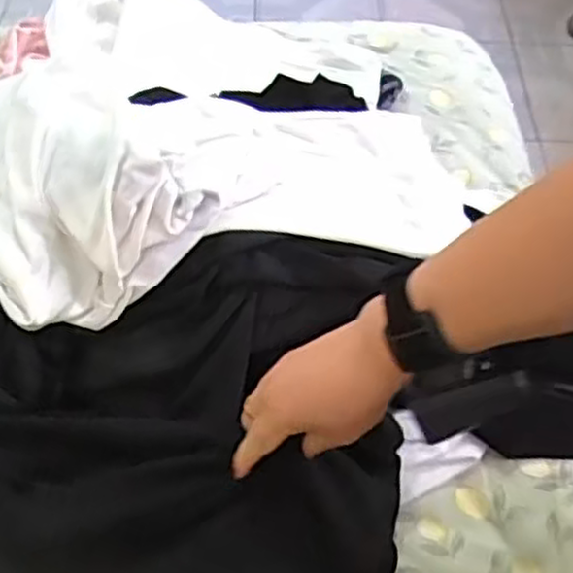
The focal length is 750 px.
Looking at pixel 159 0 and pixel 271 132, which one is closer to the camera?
pixel 271 132

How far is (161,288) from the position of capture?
0.641 metres

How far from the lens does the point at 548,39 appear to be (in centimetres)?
175.7

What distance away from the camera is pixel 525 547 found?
0.638 m

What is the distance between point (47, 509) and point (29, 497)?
0.057ft

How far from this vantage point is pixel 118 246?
0.621 meters

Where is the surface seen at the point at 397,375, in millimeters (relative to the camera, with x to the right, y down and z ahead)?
(68, 54, 475)

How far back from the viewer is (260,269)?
2.072 feet

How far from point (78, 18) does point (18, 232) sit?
35.5 centimetres

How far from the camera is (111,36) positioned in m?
0.848

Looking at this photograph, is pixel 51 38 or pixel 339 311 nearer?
pixel 339 311

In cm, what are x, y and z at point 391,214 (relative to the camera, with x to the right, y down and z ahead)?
(9.5, -6.6, 68.5)

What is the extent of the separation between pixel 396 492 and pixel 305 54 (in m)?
0.499

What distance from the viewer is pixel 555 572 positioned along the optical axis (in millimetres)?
624

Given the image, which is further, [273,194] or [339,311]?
[273,194]

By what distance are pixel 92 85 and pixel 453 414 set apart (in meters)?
0.472

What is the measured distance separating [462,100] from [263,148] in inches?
10.94

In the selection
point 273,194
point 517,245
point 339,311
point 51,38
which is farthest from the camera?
point 51,38

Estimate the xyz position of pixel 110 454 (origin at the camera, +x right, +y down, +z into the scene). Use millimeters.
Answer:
(-138, 130, 586)

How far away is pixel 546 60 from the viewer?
1698 millimetres

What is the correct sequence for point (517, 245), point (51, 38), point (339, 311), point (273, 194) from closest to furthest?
point (517, 245) < point (339, 311) < point (273, 194) < point (51, 38)

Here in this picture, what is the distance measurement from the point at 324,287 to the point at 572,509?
0.269m

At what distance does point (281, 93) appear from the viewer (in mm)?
789
